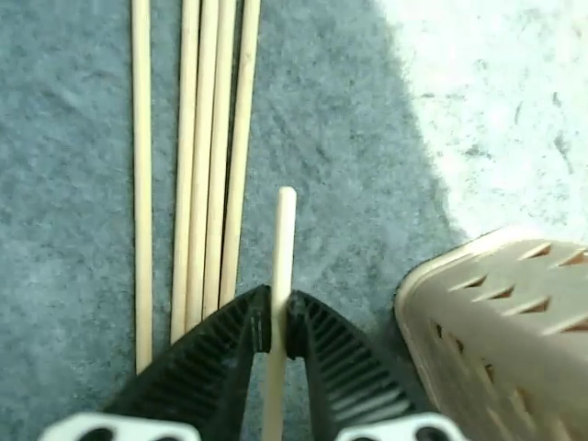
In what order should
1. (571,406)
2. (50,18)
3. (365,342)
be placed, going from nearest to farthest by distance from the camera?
(571,406)
(365,342)
(50,18)

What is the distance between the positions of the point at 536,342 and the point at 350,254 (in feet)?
0.259

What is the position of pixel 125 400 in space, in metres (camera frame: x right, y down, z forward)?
(-0.034, 0.034, 0.080)

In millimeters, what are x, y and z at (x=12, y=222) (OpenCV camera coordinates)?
(-104, 1, 148)

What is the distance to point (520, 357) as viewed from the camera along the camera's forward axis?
97mm

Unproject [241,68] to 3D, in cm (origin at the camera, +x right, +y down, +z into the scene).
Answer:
(-2.3, -5.5, 15.0)

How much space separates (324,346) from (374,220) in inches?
2.93

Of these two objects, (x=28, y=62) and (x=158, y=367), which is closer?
(x=158, y=367)

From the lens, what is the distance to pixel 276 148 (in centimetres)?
15.8

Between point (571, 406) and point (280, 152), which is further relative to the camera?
point (280, 152)

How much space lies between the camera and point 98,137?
0.149 m

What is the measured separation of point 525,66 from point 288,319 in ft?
0.454

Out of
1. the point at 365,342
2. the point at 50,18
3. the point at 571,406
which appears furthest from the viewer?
the point at 50,18

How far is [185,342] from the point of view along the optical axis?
0.099m

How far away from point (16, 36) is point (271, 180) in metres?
0.100

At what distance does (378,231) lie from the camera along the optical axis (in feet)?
0.546

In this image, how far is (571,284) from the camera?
4.49 inches

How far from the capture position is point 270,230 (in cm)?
16.0

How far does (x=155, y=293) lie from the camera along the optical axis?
0.157 m

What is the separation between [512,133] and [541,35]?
41 millimetres

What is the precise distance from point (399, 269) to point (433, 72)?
79 mm

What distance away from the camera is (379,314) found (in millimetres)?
170
